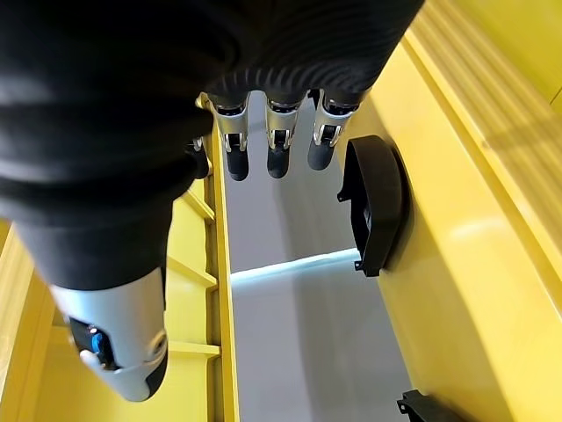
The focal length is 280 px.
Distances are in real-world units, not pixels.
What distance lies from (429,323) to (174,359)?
309 mm

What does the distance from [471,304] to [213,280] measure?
40.4 centimetres

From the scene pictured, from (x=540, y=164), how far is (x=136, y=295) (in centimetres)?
18.1

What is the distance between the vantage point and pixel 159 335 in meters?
0.079

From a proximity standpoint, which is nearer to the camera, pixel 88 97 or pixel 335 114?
pixel 88 97

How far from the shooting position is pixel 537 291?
0.136 metres

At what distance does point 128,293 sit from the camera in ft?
0.214

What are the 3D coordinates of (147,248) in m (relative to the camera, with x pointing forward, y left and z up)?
(0.062, 0.027, -0.005)

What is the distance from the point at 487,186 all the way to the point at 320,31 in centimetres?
14.2

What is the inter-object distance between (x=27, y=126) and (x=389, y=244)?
0.990ft

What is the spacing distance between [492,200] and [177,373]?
386mm

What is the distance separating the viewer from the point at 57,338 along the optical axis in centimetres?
20.7

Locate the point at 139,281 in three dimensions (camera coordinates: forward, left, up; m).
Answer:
(0.065, 0.030, -0.013)

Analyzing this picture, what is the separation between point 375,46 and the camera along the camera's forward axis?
7.4cm

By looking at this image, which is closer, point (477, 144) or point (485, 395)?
point (477, 144)

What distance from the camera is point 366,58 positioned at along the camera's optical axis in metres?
0.077

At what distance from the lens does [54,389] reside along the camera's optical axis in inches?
7.88

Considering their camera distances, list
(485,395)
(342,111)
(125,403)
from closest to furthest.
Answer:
(342,111) < (485,395) < (125,403)

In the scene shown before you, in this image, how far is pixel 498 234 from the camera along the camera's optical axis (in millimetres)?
155

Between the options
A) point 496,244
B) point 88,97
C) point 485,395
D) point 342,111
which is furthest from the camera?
point 485,395

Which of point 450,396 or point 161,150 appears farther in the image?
point 450,396

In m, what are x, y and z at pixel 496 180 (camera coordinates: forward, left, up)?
(0.148, -0.122, 0.023)

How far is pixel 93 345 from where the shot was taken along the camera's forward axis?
0.070m
